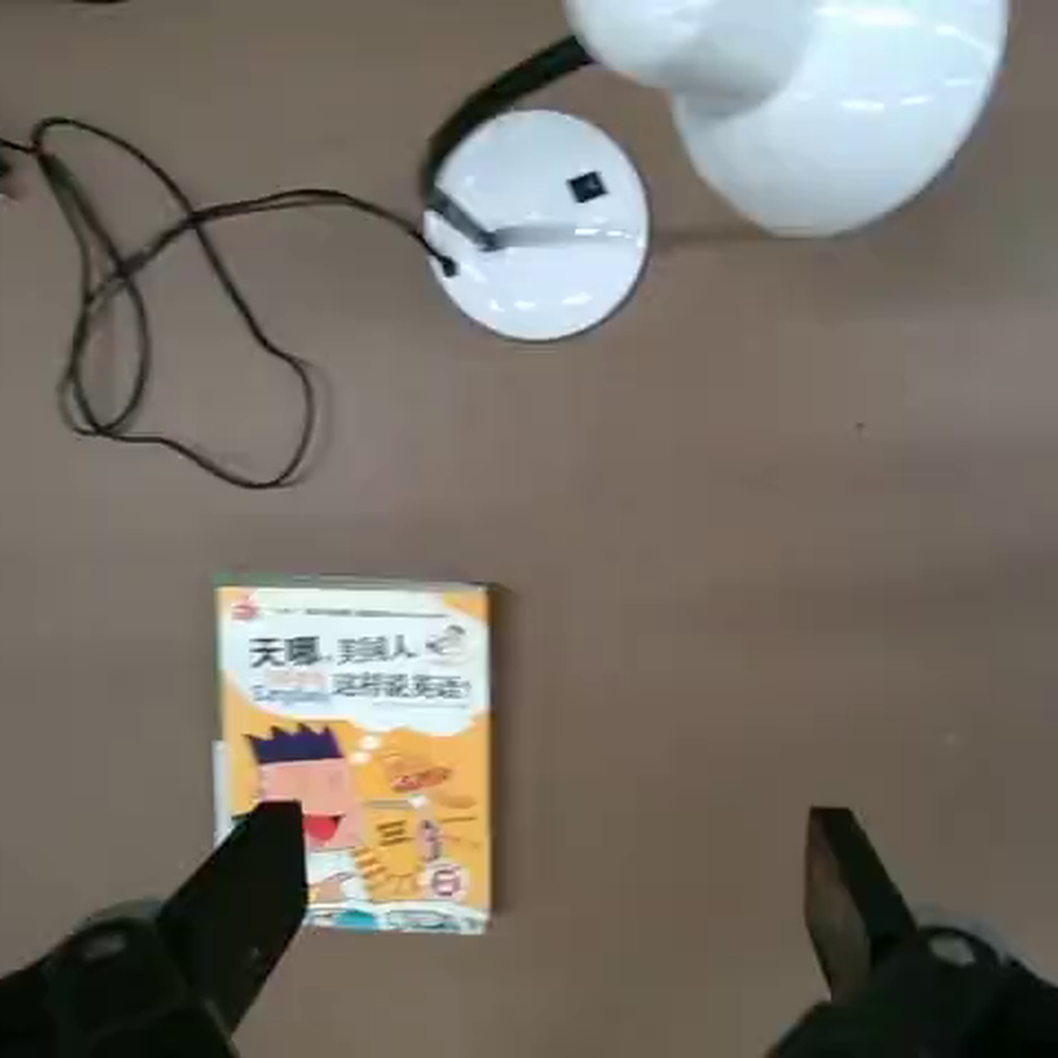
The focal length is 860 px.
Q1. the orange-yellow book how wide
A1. 0.185 m.

